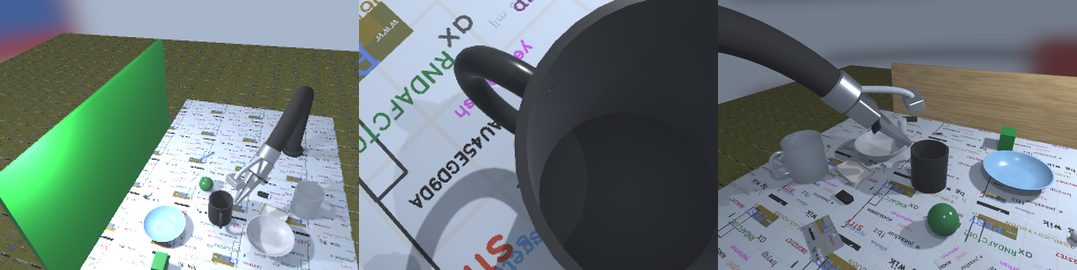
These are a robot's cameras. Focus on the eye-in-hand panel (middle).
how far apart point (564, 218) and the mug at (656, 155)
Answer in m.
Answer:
roughly 0.051 metres
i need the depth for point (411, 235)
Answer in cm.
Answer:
roughly 17.8 centimetres
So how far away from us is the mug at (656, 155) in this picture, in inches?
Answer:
roughly 7.1 inches
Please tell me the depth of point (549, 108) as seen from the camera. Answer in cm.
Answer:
roughly 12.7 centimetres
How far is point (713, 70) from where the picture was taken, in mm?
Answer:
roughly 133 millimetres
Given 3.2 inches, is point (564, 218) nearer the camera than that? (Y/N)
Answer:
N
